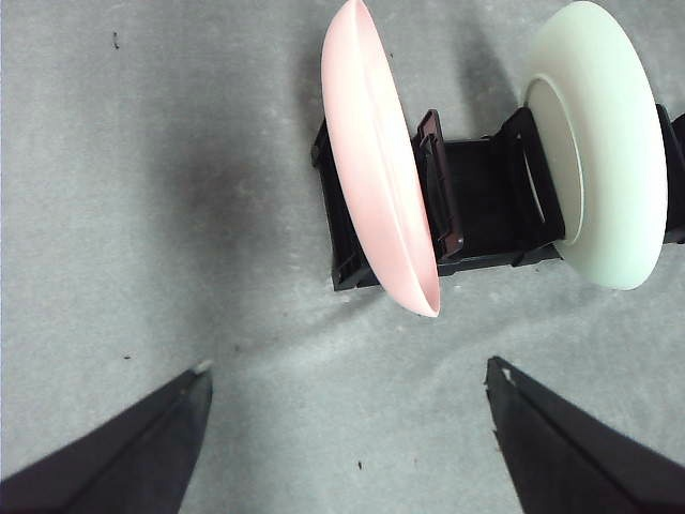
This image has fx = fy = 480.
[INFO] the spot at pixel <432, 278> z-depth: 32.3 cm.
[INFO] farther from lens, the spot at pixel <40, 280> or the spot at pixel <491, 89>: The spot at pixel <491, 89>.
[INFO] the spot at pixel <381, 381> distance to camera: 37.3 cm.
